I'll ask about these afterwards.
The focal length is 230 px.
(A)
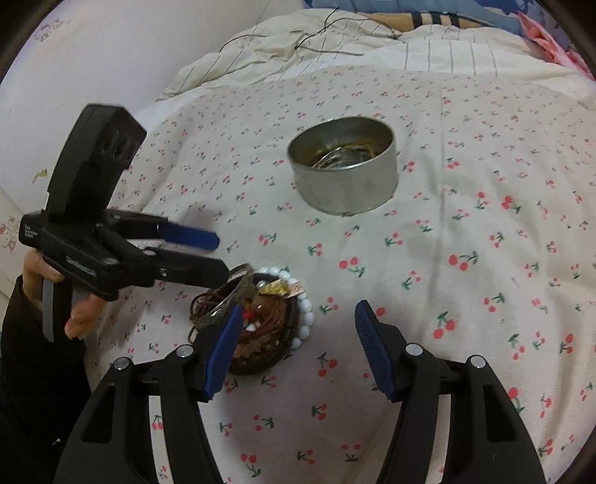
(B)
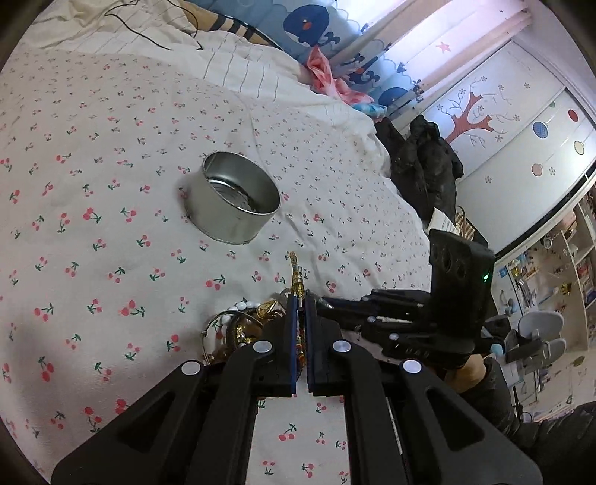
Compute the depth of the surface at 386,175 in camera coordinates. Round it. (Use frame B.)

90 cm

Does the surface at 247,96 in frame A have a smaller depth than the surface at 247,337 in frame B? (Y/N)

N

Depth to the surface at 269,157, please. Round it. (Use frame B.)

38 cm

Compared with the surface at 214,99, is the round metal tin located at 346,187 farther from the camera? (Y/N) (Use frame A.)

N

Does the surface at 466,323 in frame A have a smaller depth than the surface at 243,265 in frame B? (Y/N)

Y

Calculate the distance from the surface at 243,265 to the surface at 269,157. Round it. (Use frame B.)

23 cm

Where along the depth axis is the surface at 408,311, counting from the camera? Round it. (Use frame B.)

21 cm

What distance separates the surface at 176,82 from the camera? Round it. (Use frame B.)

31 cm

